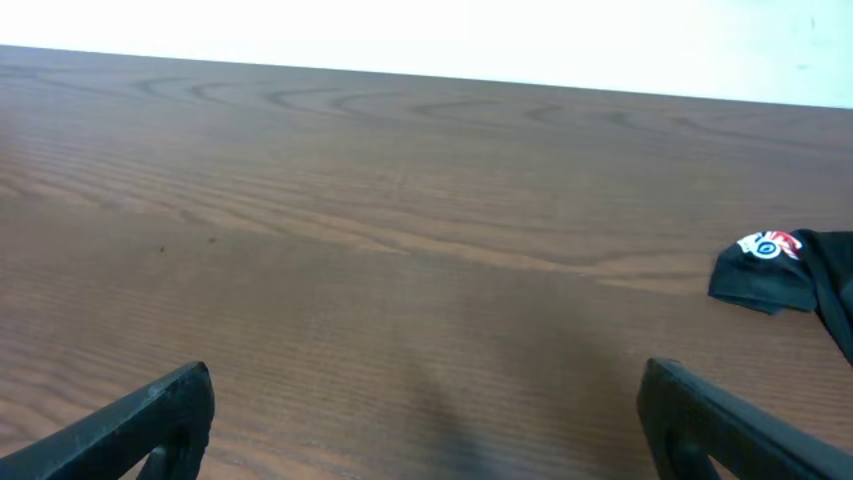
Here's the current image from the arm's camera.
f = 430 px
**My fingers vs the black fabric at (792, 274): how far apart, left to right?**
0.25 m to the right or so.

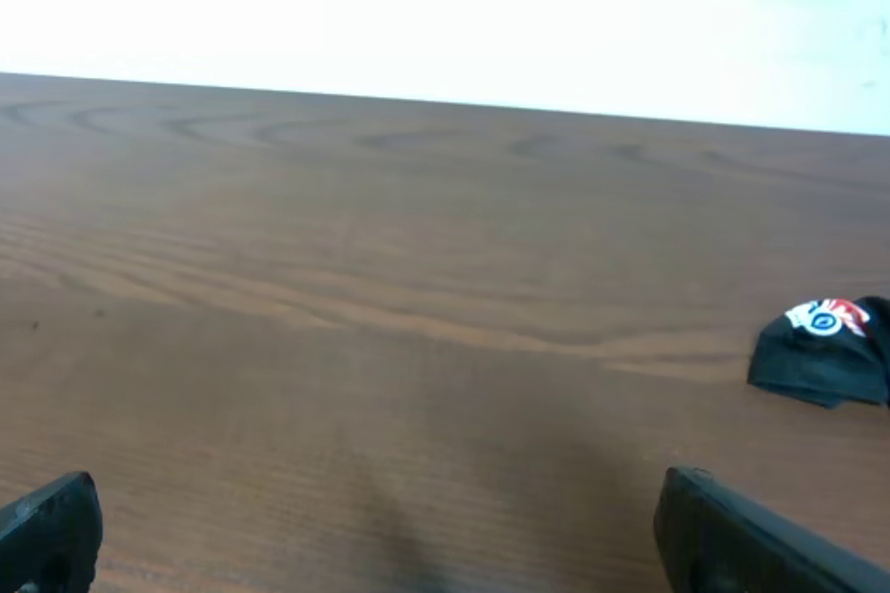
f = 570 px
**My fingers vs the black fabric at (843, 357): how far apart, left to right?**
0.24 m to the right or so.

